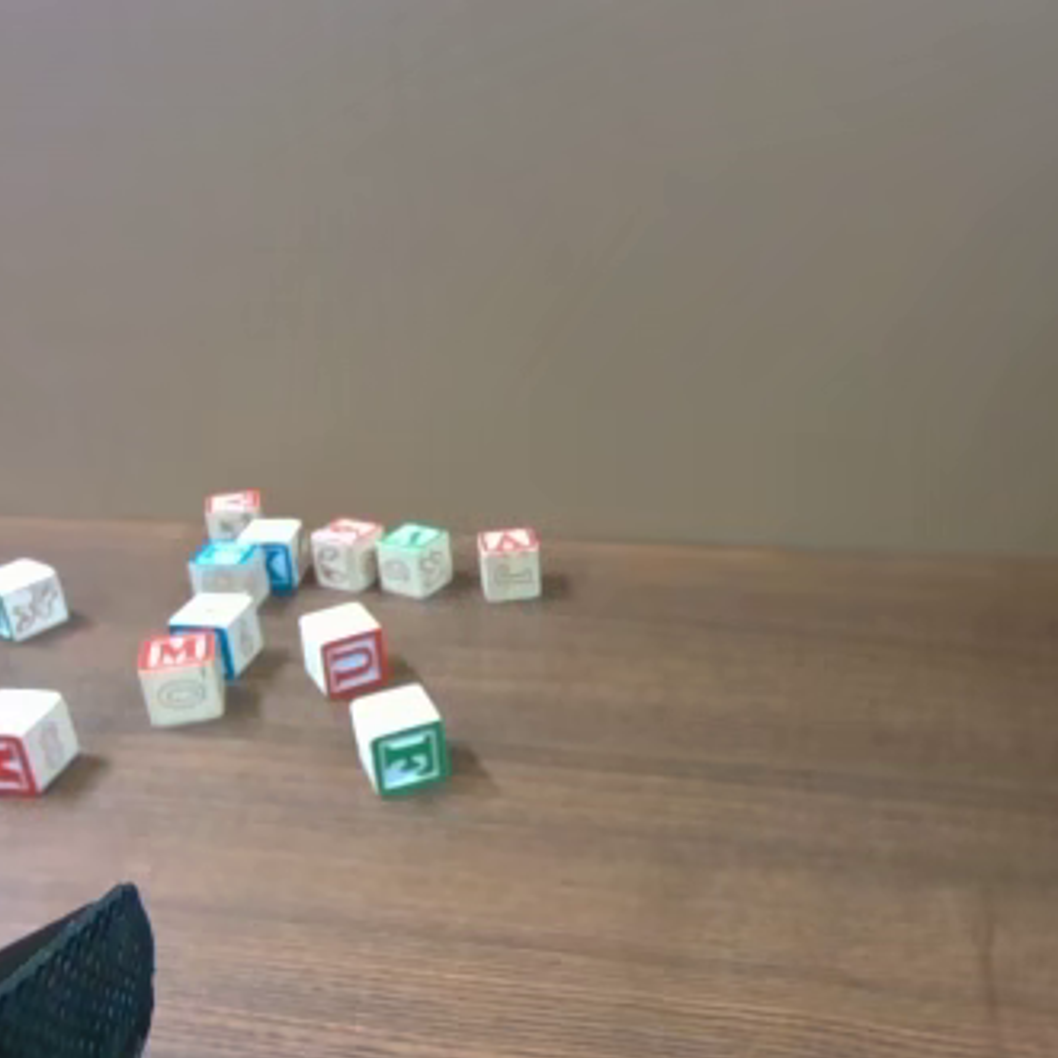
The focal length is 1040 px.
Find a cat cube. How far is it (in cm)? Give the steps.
Pixel: (17, 742)
Edge pixels: (16, 690), (16, 793)
Size in pixels = 793 - 690 = 103 px
Actual size: about 4.1 cm
Depth = focal length * actual size / size in pixels = 1040 * 4.1 / 103 = 41.4 cm
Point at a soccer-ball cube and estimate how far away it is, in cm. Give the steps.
Pixel: (338, 629)
Edge pixels: (305, 662), (382, 640)
Size in pixels = sqrt((382 - 305)^2 + (662 - 640)^2) = 80 px
Actual size: about 3.6 cm
Depth = focal length * actual size / size in pixels = 1040 * 3.6 / 80 = 46.8 cm
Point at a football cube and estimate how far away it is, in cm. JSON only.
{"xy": [17, 594], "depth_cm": 52.2}
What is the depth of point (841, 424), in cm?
59.7
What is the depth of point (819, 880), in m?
0.371
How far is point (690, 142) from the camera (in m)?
0.540
